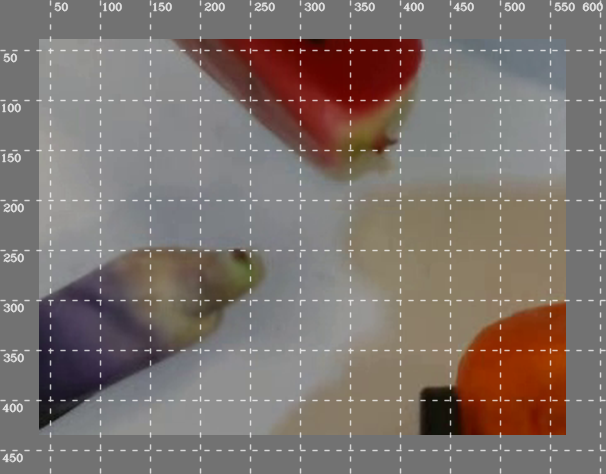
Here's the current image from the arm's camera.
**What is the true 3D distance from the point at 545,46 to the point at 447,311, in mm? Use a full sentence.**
The vector from the point at 545,46 to the point at 447,311 has a length of 76 mm.

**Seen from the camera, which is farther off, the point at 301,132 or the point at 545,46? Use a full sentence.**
Depth comparison of the point at 301,132 and the point at 545,46: the farther is the point at 545,46.

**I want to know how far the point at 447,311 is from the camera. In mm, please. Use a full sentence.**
Looking through the camera, the point at 447,311 is about 273 mm away.

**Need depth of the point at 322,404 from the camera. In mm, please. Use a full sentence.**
Along the camera's viewing axis, the point at 322,404 is 286 mm out.

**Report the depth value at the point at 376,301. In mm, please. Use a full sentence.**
Along the camera's viewing axis, the point at 376,301 is 280 mm out.

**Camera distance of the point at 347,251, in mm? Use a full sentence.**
Measured from the camera, the point at 347,251 is 281 mm away.

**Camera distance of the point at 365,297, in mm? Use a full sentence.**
The point at 365,297 is at a depth of 280 mm.

